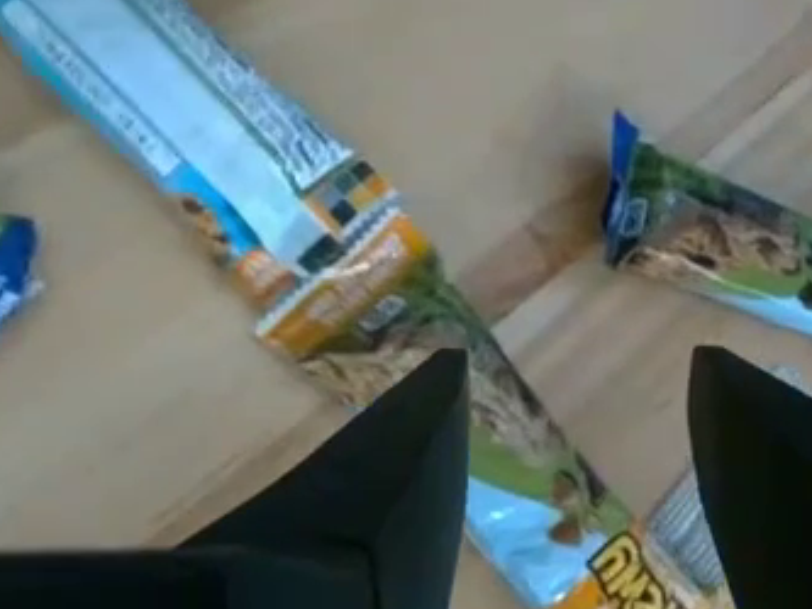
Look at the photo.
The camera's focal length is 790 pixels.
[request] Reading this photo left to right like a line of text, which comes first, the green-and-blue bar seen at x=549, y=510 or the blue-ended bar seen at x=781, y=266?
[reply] The green-and-blue bar
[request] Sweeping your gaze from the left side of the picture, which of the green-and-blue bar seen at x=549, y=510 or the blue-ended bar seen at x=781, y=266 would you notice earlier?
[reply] The green-and-blue bar
